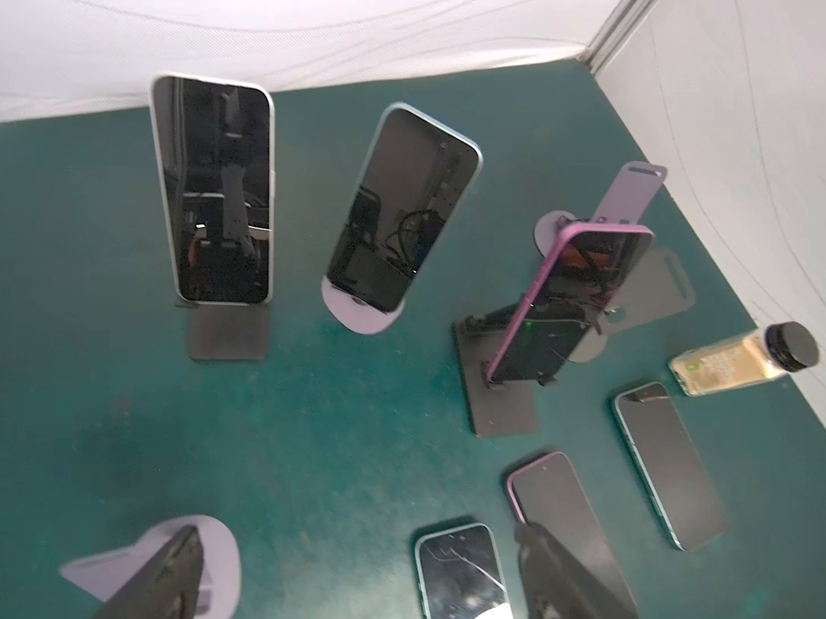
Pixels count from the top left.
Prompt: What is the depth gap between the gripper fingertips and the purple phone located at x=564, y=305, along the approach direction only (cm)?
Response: ~20.1 cm.

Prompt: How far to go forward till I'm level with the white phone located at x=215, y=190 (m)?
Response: ~0.215 m.

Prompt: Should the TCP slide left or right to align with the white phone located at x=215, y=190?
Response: Left.

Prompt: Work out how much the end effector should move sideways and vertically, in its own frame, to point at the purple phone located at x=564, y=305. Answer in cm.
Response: Right 15.8 cm, then down 2.6 cm.

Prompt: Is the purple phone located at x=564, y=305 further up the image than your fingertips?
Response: Yes.

